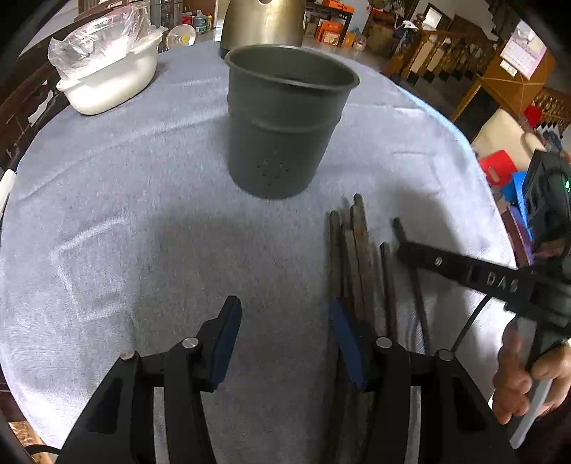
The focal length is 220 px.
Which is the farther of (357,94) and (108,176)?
(357,94)

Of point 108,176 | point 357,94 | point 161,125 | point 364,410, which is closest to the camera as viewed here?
point 364,410

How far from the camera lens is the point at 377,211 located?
0.628 feet

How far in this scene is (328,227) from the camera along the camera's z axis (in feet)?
0.571

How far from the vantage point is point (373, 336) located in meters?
0.080

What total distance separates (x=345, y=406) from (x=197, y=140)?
262 mm

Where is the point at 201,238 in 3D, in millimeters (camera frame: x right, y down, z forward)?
(-60, -4, 151)

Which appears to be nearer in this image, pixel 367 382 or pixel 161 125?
pixel 367 382

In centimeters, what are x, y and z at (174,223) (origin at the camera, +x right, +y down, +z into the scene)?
(-8.3, -1.6, 15.2)

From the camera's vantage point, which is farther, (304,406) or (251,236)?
(251,236)

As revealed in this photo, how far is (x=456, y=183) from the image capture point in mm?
254

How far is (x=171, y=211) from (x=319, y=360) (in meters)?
0.155

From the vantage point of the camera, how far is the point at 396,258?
174mm

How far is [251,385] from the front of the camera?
4.65 inches

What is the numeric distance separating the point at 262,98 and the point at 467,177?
14.58 inches

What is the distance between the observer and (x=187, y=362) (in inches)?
2.48

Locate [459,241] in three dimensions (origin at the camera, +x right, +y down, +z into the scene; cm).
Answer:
(21.3, -0.3, 20.6)

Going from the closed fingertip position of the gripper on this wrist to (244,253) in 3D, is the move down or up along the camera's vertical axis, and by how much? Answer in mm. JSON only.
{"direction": "up", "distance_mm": 28}

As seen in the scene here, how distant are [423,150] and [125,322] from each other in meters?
0.407

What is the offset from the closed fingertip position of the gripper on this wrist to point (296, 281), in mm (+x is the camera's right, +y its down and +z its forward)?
(8, -9, 21)

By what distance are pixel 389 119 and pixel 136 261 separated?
1.244ft

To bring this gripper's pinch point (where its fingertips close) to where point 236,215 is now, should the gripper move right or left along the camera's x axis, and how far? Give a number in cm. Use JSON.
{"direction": "left", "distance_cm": 3.6}

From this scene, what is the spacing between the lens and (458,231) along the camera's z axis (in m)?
0.212

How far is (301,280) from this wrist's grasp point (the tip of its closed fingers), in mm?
27

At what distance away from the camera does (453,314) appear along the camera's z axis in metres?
0.165

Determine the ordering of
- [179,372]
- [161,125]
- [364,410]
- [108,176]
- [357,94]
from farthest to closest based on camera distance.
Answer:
[357,94] → [161,125] → [108,176] → [364,410] → [179,372]

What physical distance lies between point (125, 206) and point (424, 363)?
22.4 cm
